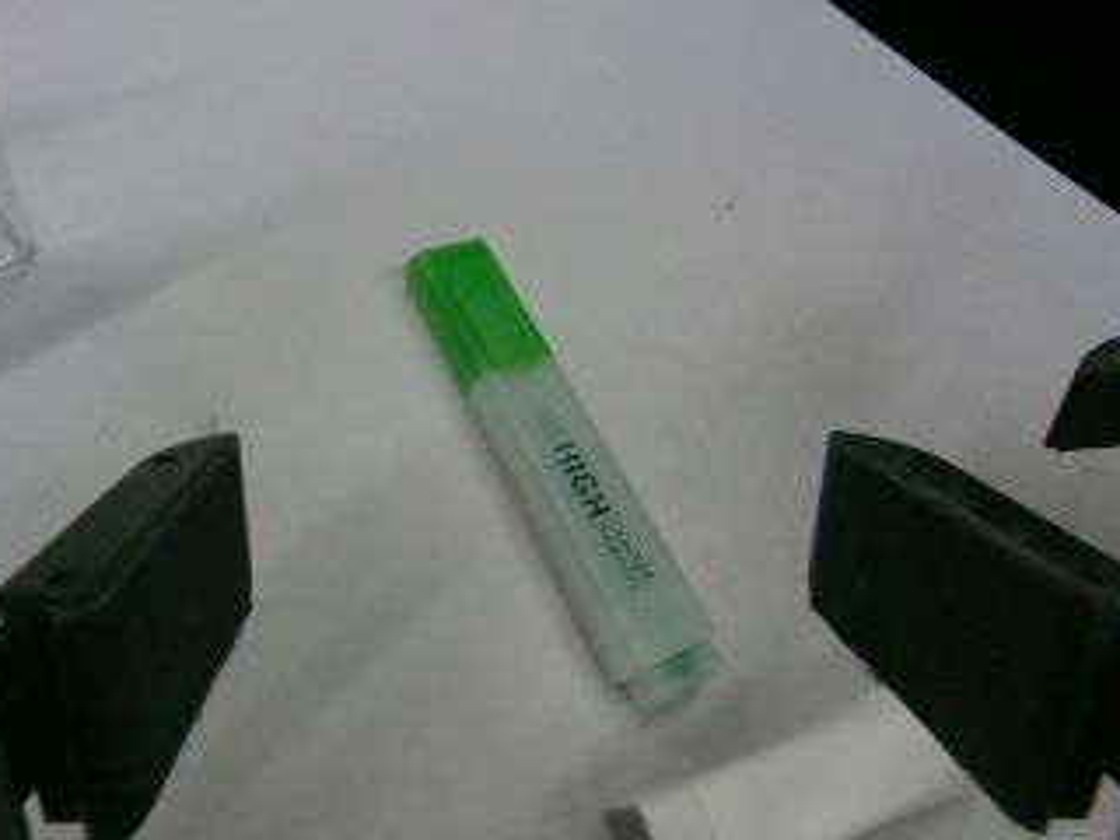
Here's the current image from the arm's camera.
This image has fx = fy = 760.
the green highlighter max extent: 12 centimetres
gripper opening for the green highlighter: 2 centimetres
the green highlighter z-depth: 17 centimetres
